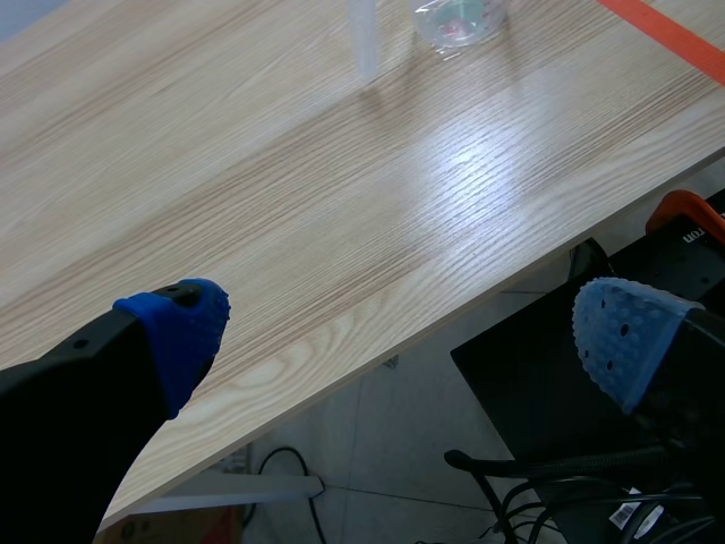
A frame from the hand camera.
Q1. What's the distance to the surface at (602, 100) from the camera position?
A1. 11.7 inches.

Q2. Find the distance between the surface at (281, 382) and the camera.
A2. 10.9 inches.

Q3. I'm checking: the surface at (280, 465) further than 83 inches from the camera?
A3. Nope.

